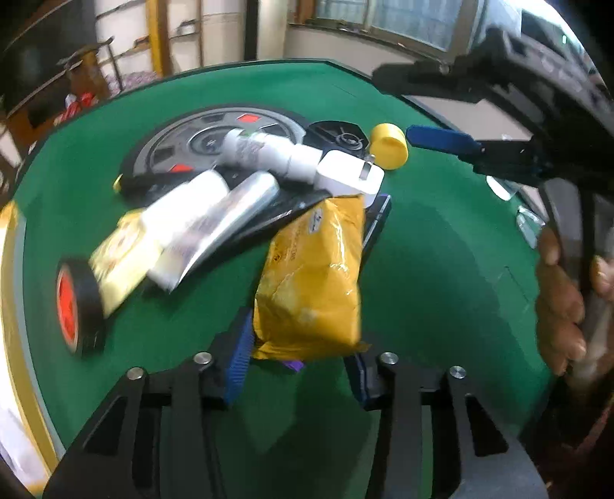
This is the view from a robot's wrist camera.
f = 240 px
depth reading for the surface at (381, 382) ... 7 centimetres.
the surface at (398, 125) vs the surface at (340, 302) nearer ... The surface at (340, 302).
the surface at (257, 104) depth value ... 29 centimetres.
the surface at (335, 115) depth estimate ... 29 centimetres.
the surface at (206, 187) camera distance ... 15 centimetres.
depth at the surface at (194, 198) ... 14 centimetres.
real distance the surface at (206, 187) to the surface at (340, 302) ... 12 centimetres.
